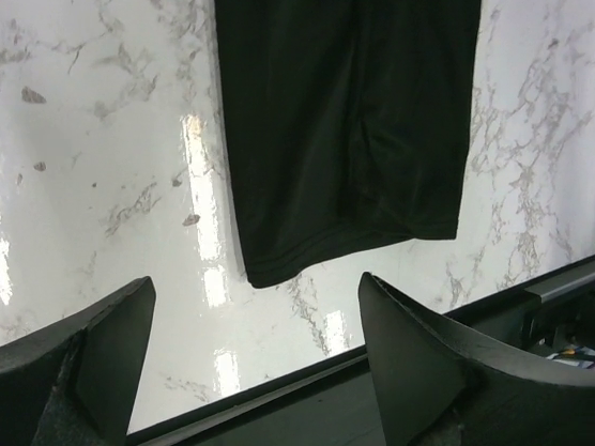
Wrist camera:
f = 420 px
(1) How far apart sideways are the gripper tips and the black fabric at (346, 70), and in what direction? Answer in a sentence.
Solution: The lateral shift required before the jaws line up with the black fabric at (346, 70) is 5.6 cm to the right.
(2) please estimate depth for the black fabric at (346, 70)
Answer in a sentence.
Solution: In camera coordinates, the black fabric at (346, 70) has a depth of 26.0 cm.
